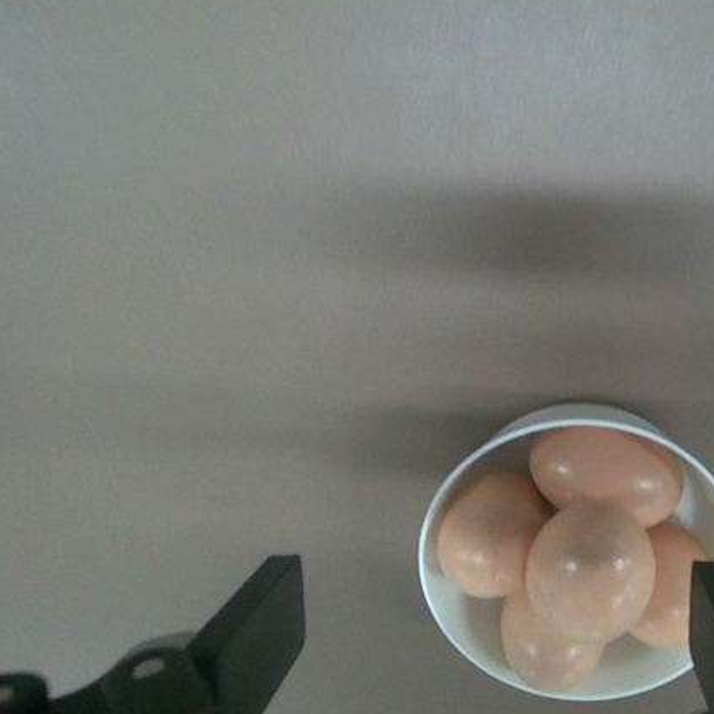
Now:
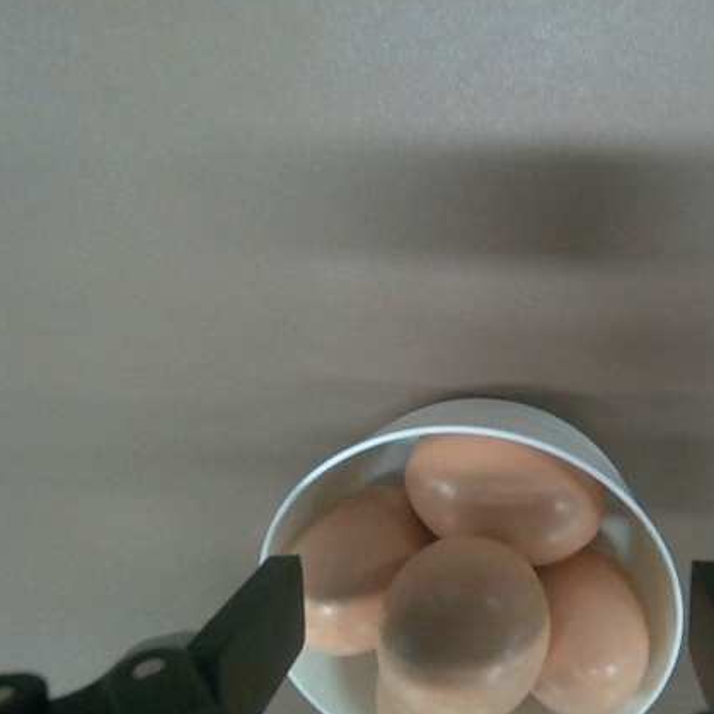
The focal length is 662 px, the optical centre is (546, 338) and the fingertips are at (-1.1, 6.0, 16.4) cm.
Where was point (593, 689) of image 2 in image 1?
[675, 623]
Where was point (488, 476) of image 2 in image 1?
[597, 459]
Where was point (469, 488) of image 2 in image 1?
[582, 469]
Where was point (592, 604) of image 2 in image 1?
[674, 559]
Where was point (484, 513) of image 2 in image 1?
[595, 489]
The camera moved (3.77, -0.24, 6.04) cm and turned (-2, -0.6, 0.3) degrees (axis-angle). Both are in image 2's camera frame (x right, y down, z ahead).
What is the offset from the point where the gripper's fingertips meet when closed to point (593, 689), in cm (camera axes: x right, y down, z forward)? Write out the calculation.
Same point in image 1: (675, 623)
Lens distortion: small
Without the rotation = (675, 623) rotated by (2, 0.6, -0.3) degrees = (682, 596)
Parallax in y = 596 - 689 = -93 px
Pixels from centre = 596 - 338 = 258 px
Depth = (focal length * move down - pixels from centre * move ahead) / parallax = (662 * (-0.24) - 258 * 6.04) / (-93) = (-158.88 - 1558.32) / (-93) = -1717.2 / (-93) = 18.5 cm
Right of the camera = (x - centre x) * depth / focal length = (593 - 546) * 18.5 / 662 = 1.3 cm
Down from the camera = (y - centre y) * depth / focal length = (689 - 338) * 18.5 / 662 = 9.8 cm
Offset = (right, down, depth) - fingertips = (1.3, 9.8, 18.5) - (-1.1, 6.0, 16.4) = (2.4, 3.8, 2.1) cm
Between the fingers? no
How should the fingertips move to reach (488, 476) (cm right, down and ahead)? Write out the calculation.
Same point in image 1: (597, 459)
Lens distortion: small
Without the rotation = (597, 459) rotated by (2, 0.6, -0.3) degrees = (604, 435)
Parallax in x = 604 - 488 = 116 px
Pixels from centre = 604 - 546 = 58 px
Depth = (focal length * move right - pixels from centre * move ahead) / parallax = (662 * 3.77 - 58 * 6.04) / 116 = (2495.74 - 350.32) / 116 = 2145.42 / 116 = 18.5 cm
Right of the camera = (x - centre x) * depth / focal length = (488 - 546) * 18.5 / 662 = -1.6 cm
Down from the camera = (y - centre y) * depth / focal length = (476 - 338) * 18.5 / 662 = 3.9 cm
Offset = (right, down, depth) - fingertips = (-1.6, 3.9, 18.5) - (-1.1, 6.0, 16.4) = (-0.5, -2.1, 2.1) cm
Between the fingers? no
